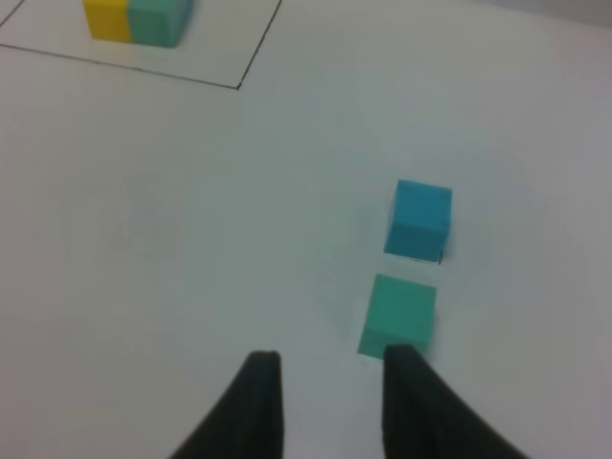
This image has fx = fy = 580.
**Question:** How much more forward travel do the fingers need to be level with the teal-green cube seen at (403, 305) (m)? Just the number.
**Answer:** 0.215

**Question:** If the gripper were to line up with the blue block seen at (419, 227), would it shift left or right?
**Answer:** right

**Question:** can u tell if the teal-green cube seen at (403, 305) is left or right of gripper
**Answer:** right

**Question:** Along the gripper's forward direction, how far do the fingertips have left to the blue block seen at (419, 227) (m)? Just the number.
**Answer:** 0.273

